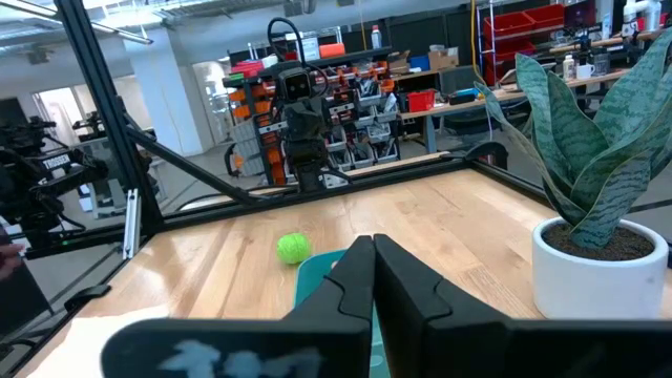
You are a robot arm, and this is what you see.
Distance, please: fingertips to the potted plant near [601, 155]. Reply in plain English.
Straight-line range from the fingertips to the potted plant near [601, 155]: 235 millimetres.
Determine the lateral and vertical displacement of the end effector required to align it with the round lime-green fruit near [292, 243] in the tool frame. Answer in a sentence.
To line the gripper up with the round lime-green fruit near [292, 243] in its own frame, it should move 78 millimetres to the left and 190 millimetres down.
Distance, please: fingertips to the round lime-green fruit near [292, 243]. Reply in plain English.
Straight-line range from the fingertips to the round lime-green fruit near [292, 243]: 401 millimetres.
